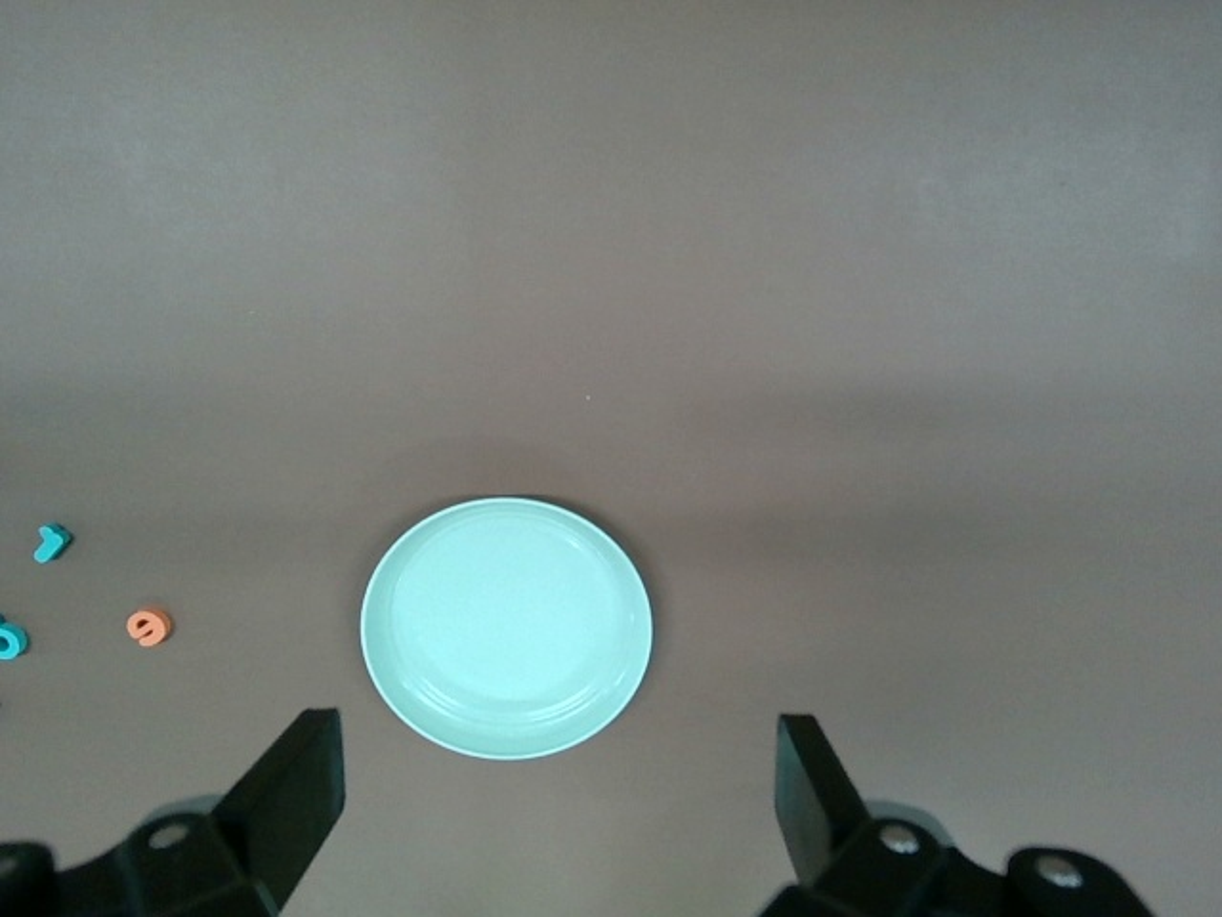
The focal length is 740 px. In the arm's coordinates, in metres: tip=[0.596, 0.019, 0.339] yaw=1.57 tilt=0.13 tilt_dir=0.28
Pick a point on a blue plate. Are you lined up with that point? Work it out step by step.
Blue plate: at (506, 625)
Spot straight below the gripper: (576, 431)
Gap right in the picture ≈ -0.052 m
Gap up in the picture ≈ -0.138 m
Picture right, in the arm's axes = (cos(yaw), sin(yaw)) = (cos(1.57), sin(1.57)) = (0.001, 1.000)
Picture up, in the arm's axes = (-sin(yaw), cos(yaw)) = (-1.000, 0.001)
Move = gap right × picture right + gap up × picture up = -0.052 × (0.001, 1.000) + (-0.138) × (-1.000, 0.001) = (0.138, -0.052) m
Target = tip + move = (0.596, 0.019) + (0.138, -0.052) = (0.734, -0.033) m
Length of the move = √(0.138² + (-0.052)²) = 0.147 m
Lined up (within 0.02 m)? 0.147 ≥ 0.02, so no
